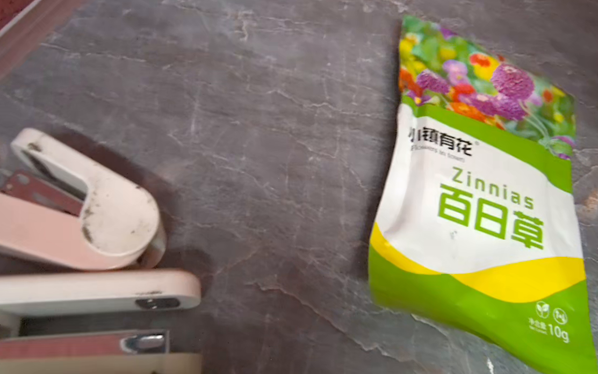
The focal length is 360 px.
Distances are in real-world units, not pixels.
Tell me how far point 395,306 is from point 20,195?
0.487ft

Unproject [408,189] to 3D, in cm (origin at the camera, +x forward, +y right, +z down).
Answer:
(18.0, 5.3, 0.2)

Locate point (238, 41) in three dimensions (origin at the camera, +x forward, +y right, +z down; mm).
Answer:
(210, -35, -76)

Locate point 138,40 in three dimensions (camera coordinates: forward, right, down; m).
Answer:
(0.193, -0.085, -0.072)

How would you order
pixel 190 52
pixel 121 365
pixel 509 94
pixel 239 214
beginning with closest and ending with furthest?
pixel 121 365 < pixel 239 214 < pixel 190 52 < pixel 509 94

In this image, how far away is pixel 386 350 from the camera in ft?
0.498

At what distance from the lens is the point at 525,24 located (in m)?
0.283

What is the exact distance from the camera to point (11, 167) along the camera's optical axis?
0.148 m

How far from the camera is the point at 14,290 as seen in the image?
10.4 centimetres

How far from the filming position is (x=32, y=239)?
11.6cm

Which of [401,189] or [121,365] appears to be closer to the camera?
[121,365]

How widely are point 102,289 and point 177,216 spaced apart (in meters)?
0.049

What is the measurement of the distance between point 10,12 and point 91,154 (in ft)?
0.500

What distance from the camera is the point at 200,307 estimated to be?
5.57 inches

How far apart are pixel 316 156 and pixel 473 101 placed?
4.07 inches

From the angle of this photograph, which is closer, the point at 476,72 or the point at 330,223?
the point at 330,223

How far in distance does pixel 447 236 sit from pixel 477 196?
0.028m

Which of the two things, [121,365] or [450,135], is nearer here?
[121,365]

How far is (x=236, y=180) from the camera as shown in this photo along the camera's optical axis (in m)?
0.170

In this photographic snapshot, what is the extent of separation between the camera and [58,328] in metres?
0.125

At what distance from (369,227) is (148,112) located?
11.9 centimetres

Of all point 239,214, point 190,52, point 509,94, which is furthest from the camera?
point 509,94

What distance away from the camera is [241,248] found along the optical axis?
6.15 inches
